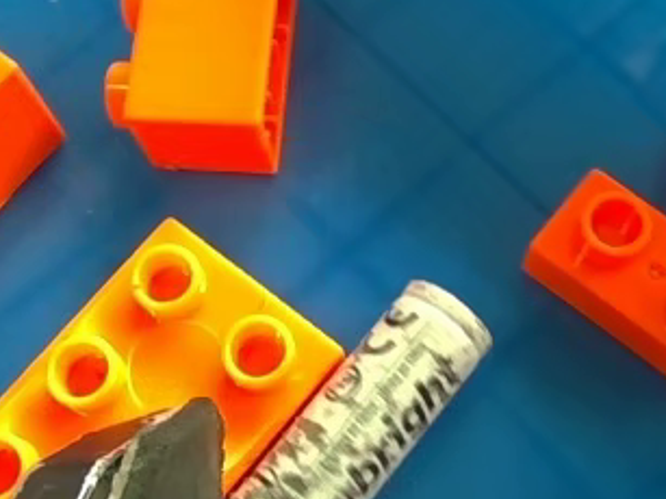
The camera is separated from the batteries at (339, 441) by 10.3 cm.
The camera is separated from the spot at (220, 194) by 12.8 cm.
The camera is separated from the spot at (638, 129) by 12.8 cm.
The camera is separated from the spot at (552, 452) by 11.1 cm.
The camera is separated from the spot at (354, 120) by 13.2 cm.
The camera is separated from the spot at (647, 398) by 11.3 cm.
